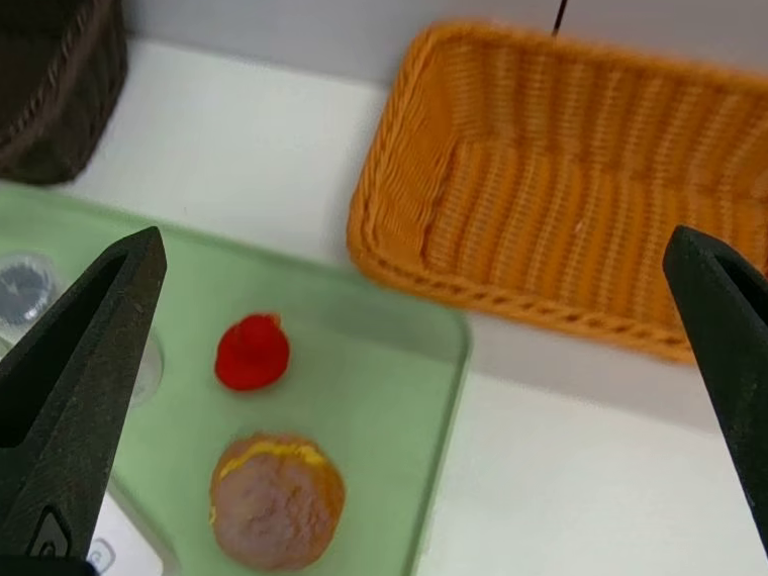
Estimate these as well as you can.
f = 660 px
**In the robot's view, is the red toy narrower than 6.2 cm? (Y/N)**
Y

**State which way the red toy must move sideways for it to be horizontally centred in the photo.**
Right

